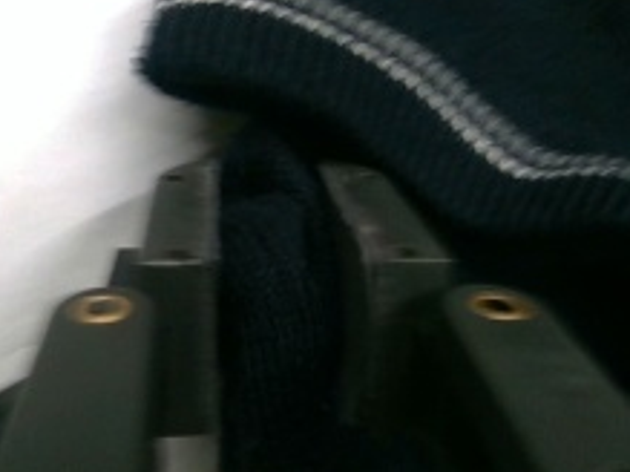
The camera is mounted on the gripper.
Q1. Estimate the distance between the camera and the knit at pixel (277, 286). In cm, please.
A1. ~9.6 centimetres.

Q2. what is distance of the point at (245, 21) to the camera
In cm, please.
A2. ~10.7 centimetres.

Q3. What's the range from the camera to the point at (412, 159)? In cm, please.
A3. ~11.6 centimetres.

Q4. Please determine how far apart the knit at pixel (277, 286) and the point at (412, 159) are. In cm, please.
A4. ~3.7 centimetres.

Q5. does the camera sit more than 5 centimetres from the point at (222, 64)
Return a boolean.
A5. True

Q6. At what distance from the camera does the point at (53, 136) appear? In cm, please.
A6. ~10.8 centimetres.

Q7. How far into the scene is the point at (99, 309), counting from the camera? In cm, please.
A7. ~7.3 centimetres.

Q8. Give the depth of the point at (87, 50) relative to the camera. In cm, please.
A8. ~11.8 centimetres.

